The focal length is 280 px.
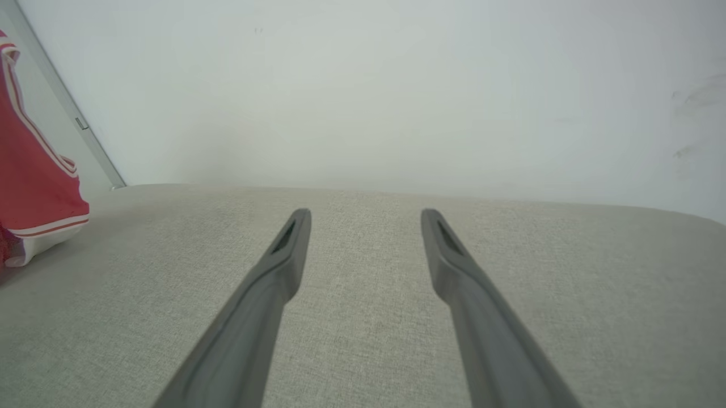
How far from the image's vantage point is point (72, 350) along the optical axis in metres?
0.24

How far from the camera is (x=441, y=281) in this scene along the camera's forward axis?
8.2 cm

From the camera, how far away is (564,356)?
0.659ft

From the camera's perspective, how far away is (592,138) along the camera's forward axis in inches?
18.24

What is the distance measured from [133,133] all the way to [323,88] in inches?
23.32

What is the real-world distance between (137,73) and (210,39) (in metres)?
0.24

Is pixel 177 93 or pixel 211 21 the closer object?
pixel 211 21

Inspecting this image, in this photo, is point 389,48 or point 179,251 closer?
point 179,251

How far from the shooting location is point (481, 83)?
466 millimetres

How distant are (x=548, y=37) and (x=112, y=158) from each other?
114.4 centimetres

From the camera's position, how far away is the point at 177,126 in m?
0.69

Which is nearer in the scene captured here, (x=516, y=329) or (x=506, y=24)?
(x=516, y=329)

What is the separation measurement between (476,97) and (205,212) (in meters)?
0.49

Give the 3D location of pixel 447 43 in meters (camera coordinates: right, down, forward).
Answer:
(0.141, -0.258, 0.449)

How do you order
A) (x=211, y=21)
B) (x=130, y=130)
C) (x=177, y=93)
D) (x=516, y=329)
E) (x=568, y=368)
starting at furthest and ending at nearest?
1. (x=130, y=130)
2. (x=177, y=93)
3. (x=211, y=21)
4. (x=568, y=368)
5. (x=516, y=329)

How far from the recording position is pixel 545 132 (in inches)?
18.88

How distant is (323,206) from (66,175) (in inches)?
13.32

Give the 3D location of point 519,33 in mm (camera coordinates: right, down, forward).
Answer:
(244, -258, 417)

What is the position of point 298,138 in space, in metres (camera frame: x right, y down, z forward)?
(-0.141, -0.138, 0.613)

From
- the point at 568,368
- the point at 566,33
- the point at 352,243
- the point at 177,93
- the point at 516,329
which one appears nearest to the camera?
the point at 516,329

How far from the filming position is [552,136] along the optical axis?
0.48m

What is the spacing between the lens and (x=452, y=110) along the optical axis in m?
0.50

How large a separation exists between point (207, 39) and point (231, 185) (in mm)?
346
